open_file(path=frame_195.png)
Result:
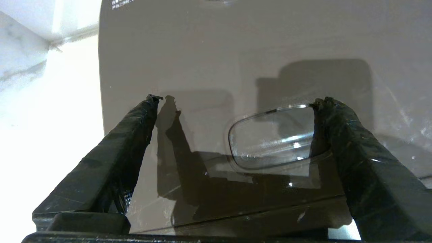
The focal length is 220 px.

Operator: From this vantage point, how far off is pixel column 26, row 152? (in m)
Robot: about 0.326 meters
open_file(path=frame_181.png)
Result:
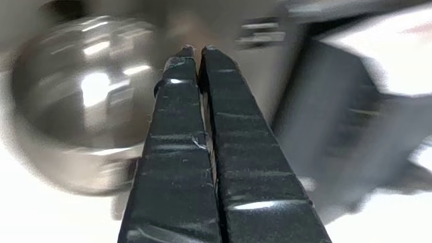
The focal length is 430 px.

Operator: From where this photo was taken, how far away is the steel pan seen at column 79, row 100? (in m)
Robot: about 0.630 meters
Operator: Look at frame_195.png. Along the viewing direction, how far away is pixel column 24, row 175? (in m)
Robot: about 0.320 meters
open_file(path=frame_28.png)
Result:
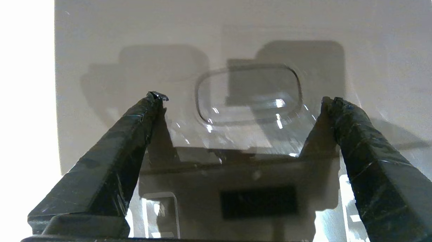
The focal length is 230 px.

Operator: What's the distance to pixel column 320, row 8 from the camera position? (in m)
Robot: about 0.152 meters
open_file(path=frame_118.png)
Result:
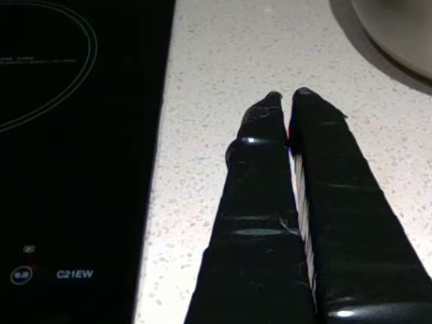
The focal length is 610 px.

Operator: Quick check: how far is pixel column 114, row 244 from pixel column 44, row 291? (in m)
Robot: about 0.048 meters
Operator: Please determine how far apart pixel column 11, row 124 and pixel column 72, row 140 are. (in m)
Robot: about 0.053 meters
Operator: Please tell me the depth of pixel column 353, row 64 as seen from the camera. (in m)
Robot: about 0.483 meters
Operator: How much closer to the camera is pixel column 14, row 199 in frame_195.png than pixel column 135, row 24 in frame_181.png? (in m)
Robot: 0.322 meters
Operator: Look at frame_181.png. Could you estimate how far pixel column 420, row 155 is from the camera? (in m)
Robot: about 0.531 meters
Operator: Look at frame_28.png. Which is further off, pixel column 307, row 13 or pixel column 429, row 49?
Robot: pixel column 307, row 13
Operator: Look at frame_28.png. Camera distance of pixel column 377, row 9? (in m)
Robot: about 0.147 meters
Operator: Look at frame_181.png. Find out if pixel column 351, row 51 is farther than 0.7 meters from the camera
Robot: no
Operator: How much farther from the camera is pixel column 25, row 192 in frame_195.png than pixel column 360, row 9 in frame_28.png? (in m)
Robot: 0.166 meters
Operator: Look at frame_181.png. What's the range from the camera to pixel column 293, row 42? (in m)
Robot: about 0.448 meters
